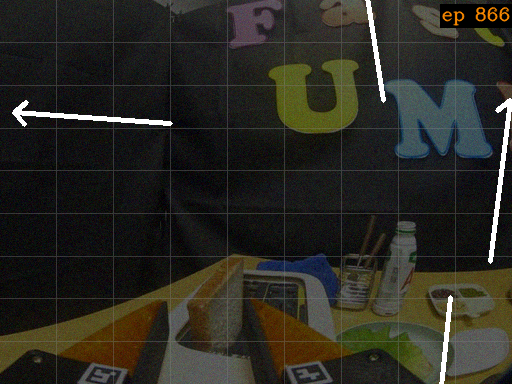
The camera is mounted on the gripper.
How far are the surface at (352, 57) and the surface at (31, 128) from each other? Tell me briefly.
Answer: 1074 mm or so.
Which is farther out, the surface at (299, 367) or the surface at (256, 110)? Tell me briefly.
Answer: The surface at (256, 110).
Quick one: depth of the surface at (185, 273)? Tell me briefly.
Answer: Estimated at 1040 mm.
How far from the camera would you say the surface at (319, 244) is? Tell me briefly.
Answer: The camera is 834 mm from the surface at (319, 244).
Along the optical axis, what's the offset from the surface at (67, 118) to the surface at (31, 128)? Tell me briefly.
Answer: Estimated -113 mm.
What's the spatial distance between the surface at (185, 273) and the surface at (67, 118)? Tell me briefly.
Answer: Roughly 839 mm.
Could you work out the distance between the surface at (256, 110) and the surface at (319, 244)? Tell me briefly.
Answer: Somewhere around 575 mm.
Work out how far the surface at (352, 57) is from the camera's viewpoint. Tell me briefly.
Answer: Approximately 774 mm.
